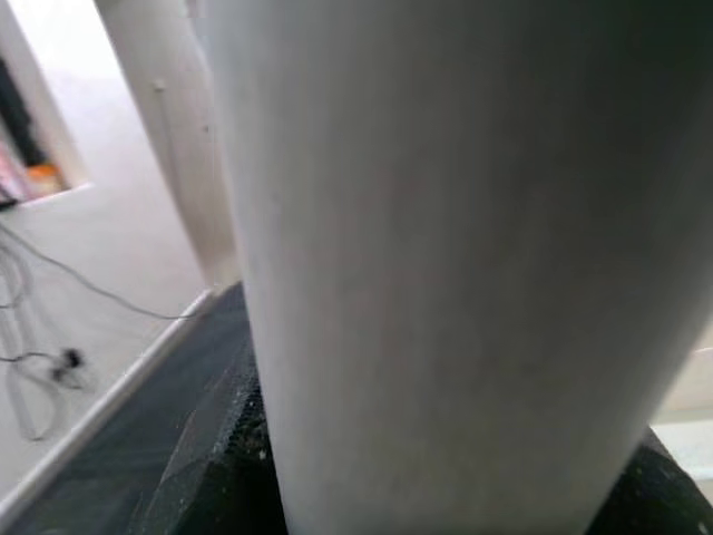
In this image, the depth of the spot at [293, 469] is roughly 61 millimetres.
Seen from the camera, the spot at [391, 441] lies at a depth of 56 millimetres.
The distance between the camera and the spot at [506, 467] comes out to 57 millimetres.
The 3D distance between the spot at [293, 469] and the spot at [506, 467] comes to 28 millimetres.
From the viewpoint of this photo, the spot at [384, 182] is 44 millimetres away.
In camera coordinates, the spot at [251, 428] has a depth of 63 millimetres.
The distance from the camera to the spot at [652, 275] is 46 millimetres.
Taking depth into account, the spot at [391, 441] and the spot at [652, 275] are 35 millimetres apart.
